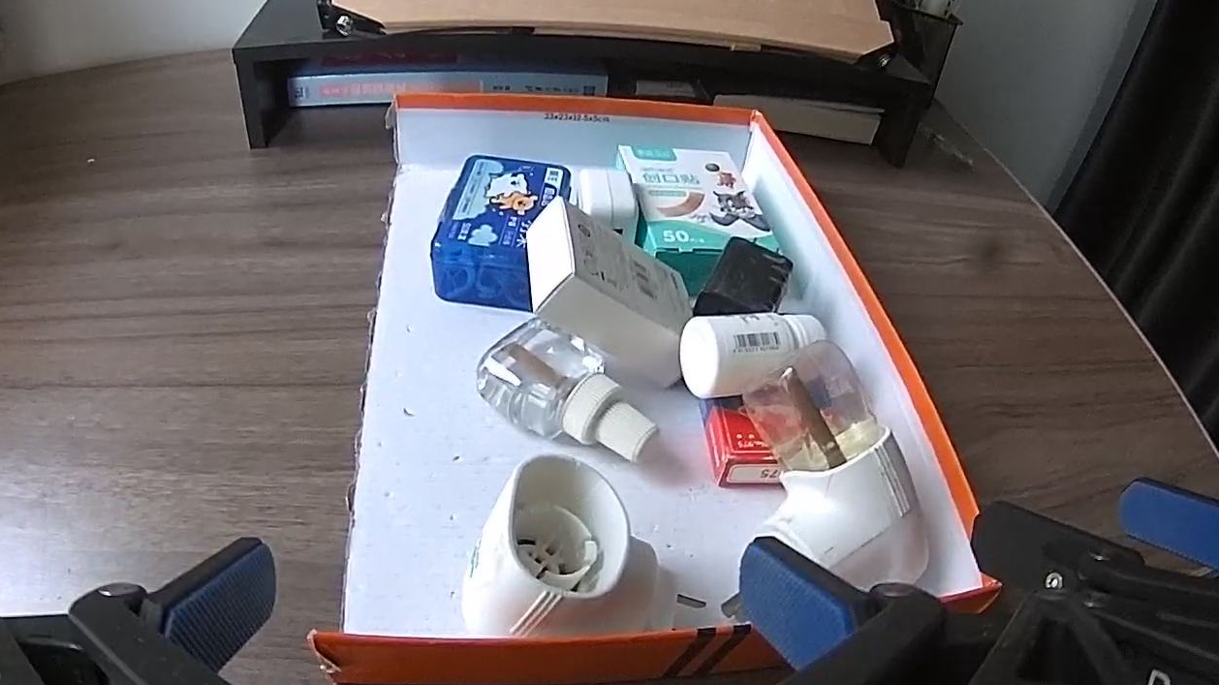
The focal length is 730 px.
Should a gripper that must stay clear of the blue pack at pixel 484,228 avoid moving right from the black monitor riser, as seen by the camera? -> yes
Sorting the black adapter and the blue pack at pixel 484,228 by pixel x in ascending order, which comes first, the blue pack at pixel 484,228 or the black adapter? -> the blue pack
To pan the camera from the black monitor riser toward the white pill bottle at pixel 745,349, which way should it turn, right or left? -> right
